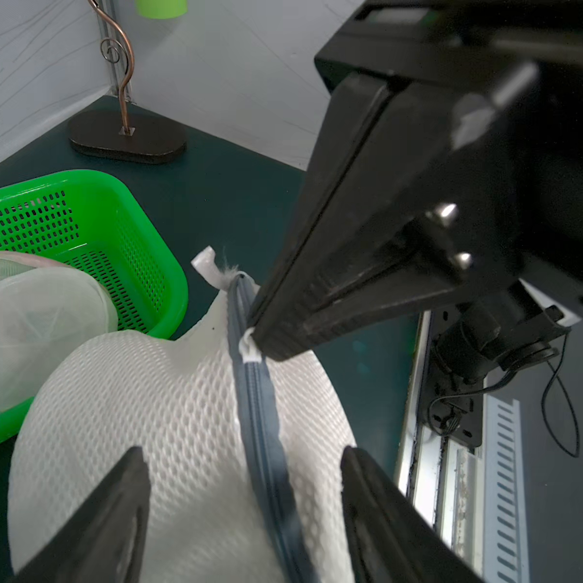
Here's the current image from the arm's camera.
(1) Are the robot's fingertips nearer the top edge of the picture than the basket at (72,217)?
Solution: No.
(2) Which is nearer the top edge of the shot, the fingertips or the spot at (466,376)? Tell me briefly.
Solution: The spot at (466,376) is closer to the top edge than the fingertips.
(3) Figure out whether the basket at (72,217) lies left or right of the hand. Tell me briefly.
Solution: Hmm, left.
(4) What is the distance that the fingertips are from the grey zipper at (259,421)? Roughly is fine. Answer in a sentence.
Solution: It measures 12 millimetres.
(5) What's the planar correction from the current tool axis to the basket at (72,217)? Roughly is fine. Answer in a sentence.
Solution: Move 233 millimetres to the left and 38 millimetres down.
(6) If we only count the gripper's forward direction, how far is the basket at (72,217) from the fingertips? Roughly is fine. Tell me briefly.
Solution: Still 365 millimetres.
